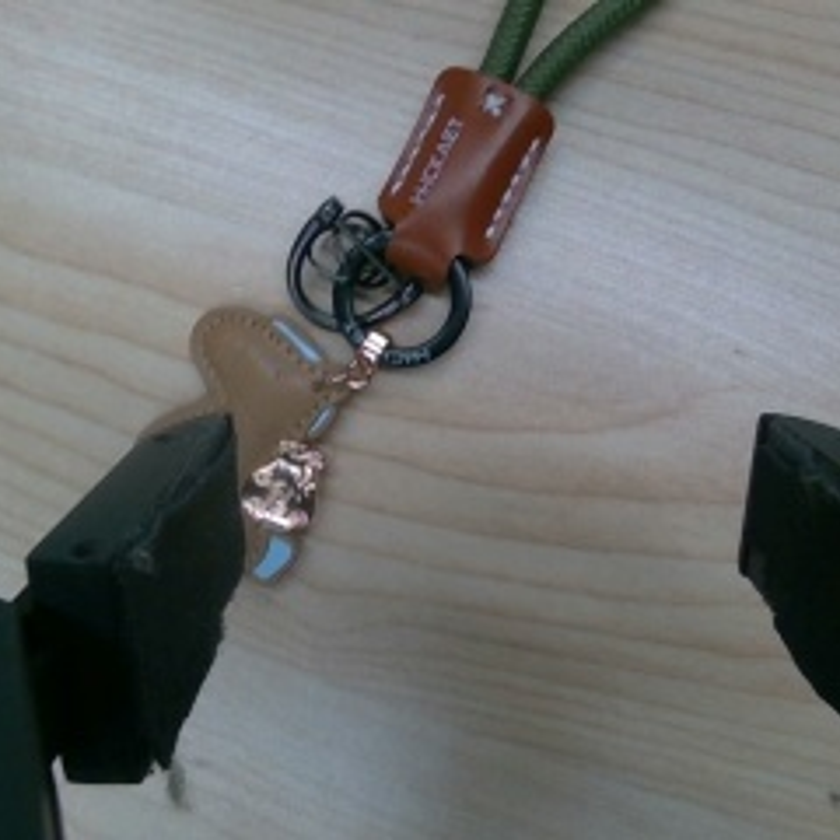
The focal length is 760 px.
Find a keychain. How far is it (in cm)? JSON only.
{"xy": [390, 257], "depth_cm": 14.8}
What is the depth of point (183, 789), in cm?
16.3
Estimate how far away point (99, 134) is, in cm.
16.0
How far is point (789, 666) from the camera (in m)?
0.155
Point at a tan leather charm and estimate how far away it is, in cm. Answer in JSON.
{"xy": [481, 131], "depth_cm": 14.3}
